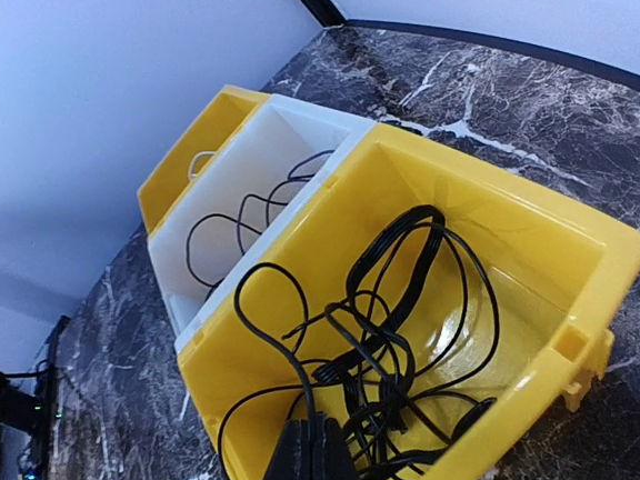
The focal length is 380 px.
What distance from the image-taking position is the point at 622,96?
0.167 m

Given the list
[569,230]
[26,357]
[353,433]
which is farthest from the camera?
[26,357]

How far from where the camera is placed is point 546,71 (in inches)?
8.41

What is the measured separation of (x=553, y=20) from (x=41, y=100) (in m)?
0.624

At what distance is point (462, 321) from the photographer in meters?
0.169

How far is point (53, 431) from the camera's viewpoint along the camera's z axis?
40.6cm

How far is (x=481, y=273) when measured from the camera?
0.162 metres

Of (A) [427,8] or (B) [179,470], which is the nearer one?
(B) [179,470]

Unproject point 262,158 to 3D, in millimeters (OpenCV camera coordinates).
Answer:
(-40, -57, 260)

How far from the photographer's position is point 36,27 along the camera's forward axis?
375 mm

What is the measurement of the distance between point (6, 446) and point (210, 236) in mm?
781

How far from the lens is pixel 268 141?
0.841 ft

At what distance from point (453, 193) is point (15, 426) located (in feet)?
2.117

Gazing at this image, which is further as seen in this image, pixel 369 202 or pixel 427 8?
pixel 427 8

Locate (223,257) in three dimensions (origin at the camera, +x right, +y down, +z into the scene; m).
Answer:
(-0.071, 0.013, 0.276)

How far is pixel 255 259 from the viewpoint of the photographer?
163 millimetres

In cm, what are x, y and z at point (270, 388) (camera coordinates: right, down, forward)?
(-2.5, 7.6, 18.6)

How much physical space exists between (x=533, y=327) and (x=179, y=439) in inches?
9.94

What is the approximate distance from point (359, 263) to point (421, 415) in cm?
7.5

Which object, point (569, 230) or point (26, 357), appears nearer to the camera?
point (569, 230)

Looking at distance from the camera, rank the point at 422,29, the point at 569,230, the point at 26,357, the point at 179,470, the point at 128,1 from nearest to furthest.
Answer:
the point at 569,230 < the point at 179,470 < the point at 422,29 < the point at 128,1 < the point at 26,357

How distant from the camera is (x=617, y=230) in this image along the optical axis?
0.077 meters

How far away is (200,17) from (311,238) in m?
0.486
